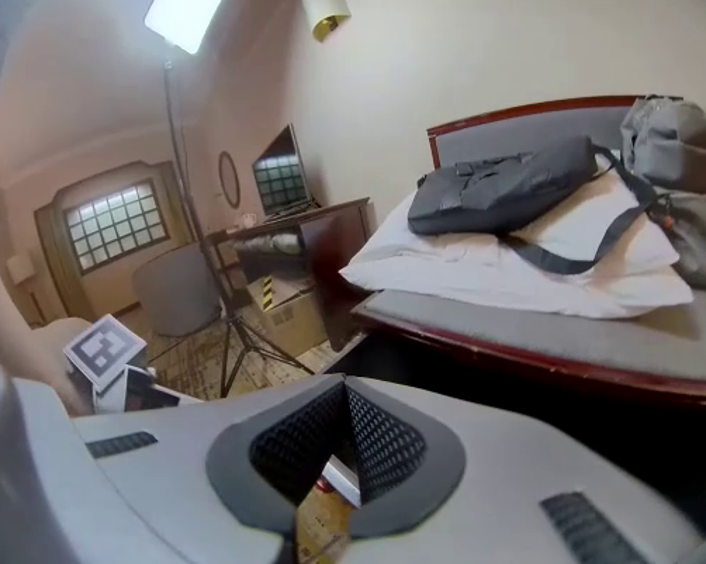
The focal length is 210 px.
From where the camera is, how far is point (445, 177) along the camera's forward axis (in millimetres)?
555

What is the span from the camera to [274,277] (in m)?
1.33

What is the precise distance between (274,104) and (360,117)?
2.939 ft

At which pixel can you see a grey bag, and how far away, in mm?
(504, 186), 363 mm

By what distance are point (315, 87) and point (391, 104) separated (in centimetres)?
55.7

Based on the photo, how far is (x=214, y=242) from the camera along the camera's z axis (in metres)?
2.02

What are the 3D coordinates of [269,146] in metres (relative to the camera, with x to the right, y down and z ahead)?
(-0.518, -0.841, 1.120)

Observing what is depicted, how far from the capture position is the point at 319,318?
1.10m

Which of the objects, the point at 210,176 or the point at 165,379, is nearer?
the point at 165,379

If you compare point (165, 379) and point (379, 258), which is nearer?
point (379, 258)

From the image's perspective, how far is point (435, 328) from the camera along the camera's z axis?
1.207 feet

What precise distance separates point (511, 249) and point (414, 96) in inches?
27.77

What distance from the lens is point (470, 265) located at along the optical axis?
17.07 inches

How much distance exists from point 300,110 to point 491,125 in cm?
113.9

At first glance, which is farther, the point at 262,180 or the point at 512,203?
the point at 262,180

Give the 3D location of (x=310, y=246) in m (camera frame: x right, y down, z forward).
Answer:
(-0.182, -0.148, 0.879)

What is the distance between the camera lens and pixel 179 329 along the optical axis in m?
1.49

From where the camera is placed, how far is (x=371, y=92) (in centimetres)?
75.0
